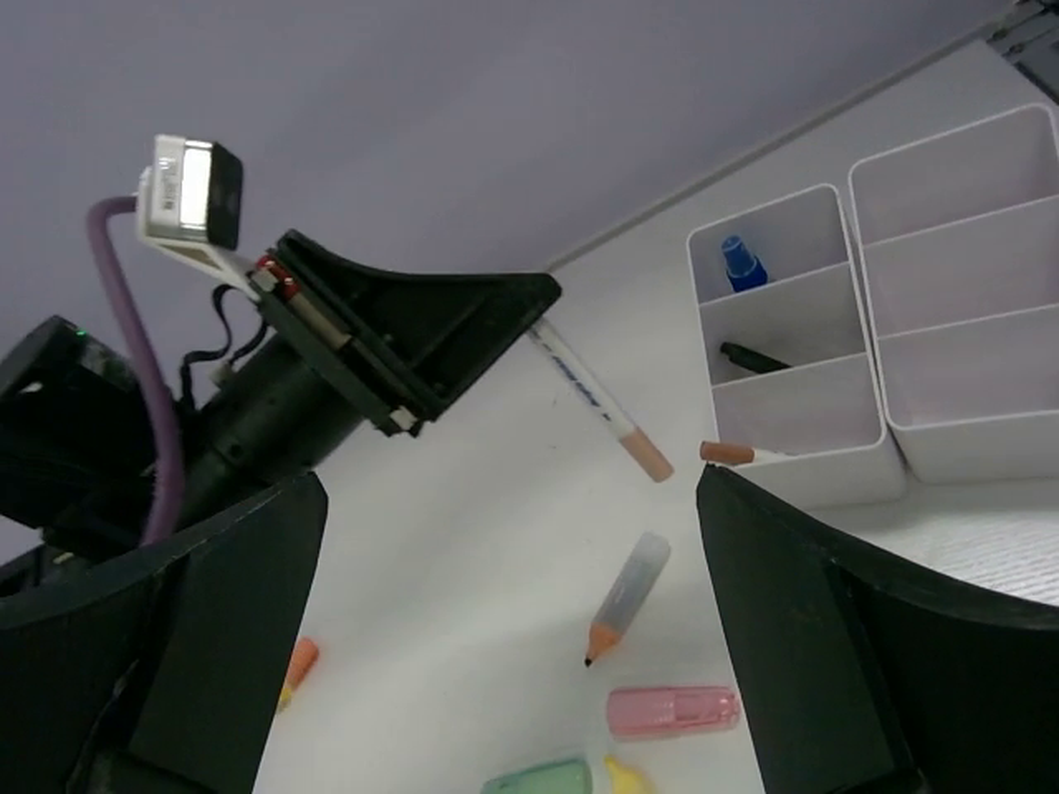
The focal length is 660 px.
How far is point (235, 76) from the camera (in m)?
0.61
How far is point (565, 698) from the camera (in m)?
0.45
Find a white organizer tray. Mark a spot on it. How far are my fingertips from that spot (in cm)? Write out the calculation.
Where the fingertips would meet: at (509, 486), depth ≈ 14.9 cm
White organizer tray: at (814, 412), depth ≈ 39.0 cm
Forward = object depth − fingertip depth = 39.0 − 14.9 = 24.1 cm
Right of the fingertips ≈ 17.4 cm
Down from the fingertips ≈ -1.3 cm
Distance = √(forward² + right² + down²) = √(24.1² + 17.4² + (-1.3)²) = 29.8 cm
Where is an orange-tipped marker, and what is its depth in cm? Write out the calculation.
Location: (649, 558)
Opposite edges: (587, 666), (660, 538)
Span in pixels = √((660 − 587)² + (666 − 538)²) = 147 px
Physical span ≈ 10.2 cm
Distance from the camera = focal length × physical span / span in pixels = 660 × 10.2 / 147 = 45.8 cm
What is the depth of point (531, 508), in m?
0.56
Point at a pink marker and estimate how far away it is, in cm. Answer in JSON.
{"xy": [649, 712], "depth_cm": 40.6}
